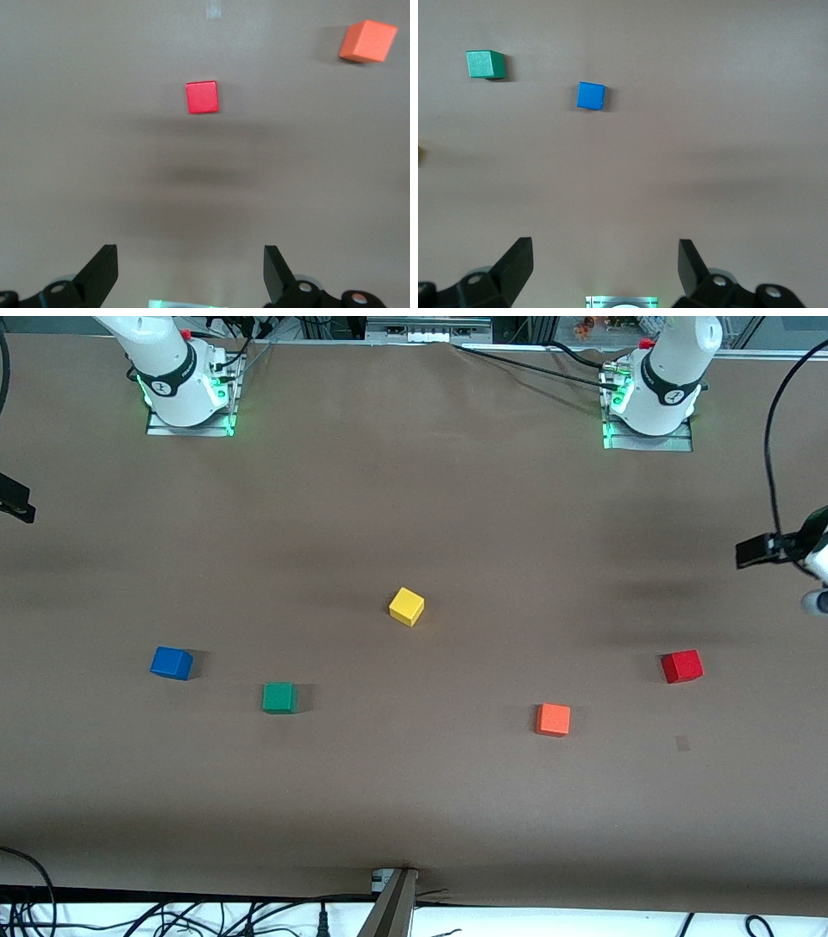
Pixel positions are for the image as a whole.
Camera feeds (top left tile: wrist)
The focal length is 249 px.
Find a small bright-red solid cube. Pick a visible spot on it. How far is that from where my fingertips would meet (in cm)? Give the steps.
Where the fingertips would meet: at (191, 250), depth ≈ 16.4 cm
Small bright-red solid cube: at (202, 97), depth ≈ 40.6 cm
Ahead = object depth - fingertip depth = 40.6 - 16.4 = 24.2 cm
Right of the fingertips ≈ 0.2 cm
Down from the fingertips ≈ -15.9 cm
Total distance = √(ahead² + right² + down²) = √(24.2² + 0.2² + (-15.9)²) = 29.0 cm
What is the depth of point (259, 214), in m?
0.516
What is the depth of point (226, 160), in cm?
48.0
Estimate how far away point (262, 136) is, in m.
0.463
